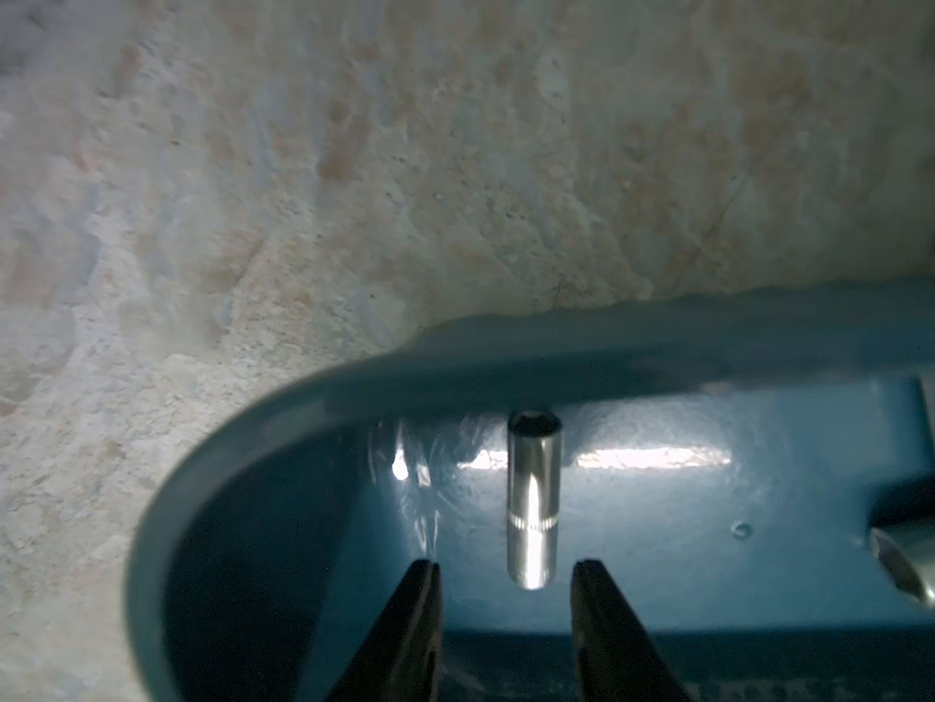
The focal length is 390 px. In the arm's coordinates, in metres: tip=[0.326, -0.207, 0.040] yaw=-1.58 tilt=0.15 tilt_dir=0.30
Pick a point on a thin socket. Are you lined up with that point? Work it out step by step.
Thin socket: pixel (533, 427)
Where the gripper would land: (510, 519)
Gap right in the image ≈ 0.007 m
Gap up in the image ≈ 0.026 m
Image right, in the arm's axes = (cos(yaw), sin(yaw)) = (cos(-1.58), sin(-1.58)) = (-0.009, -1.000)
Image up, in the arm's axes = (-sin(yaw), cos(yaw)) = (1.000, -0.009)
Move = gap right · image right + gap up · image up = 0.007 · (-0.009, -1.000) + 0.026 · (1.000, -0.009) = (0.026, -0.007) m
New position = tip + move = (0.326, -0.207) + (0.026, -0.007) = (0.352, -0.214) m
Distance to move = √(0.026² + (-0.007)²) = 0.027 m
Lined up (within 0.02 m)? 0.027 ≥ 0.02, so no
